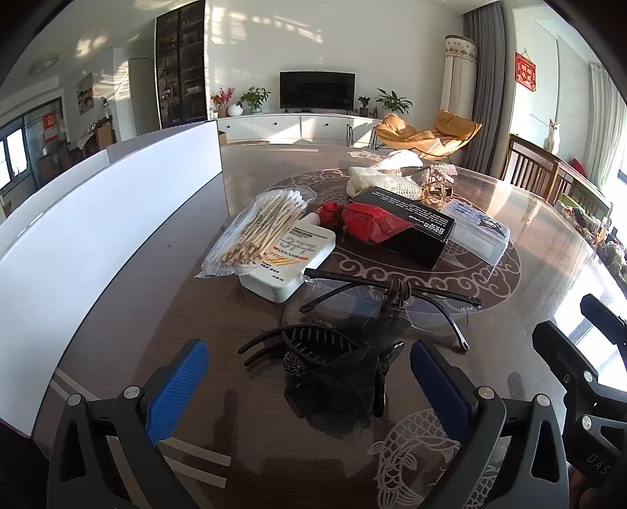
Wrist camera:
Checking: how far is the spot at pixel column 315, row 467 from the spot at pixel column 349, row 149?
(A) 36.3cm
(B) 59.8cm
B
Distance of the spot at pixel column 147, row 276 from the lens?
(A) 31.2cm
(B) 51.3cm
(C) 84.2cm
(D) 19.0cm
D
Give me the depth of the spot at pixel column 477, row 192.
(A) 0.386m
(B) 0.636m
A
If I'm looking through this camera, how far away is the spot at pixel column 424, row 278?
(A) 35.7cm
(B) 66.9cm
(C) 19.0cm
C
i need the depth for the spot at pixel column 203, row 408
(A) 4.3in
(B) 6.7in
A
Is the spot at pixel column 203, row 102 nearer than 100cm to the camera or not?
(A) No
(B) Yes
A
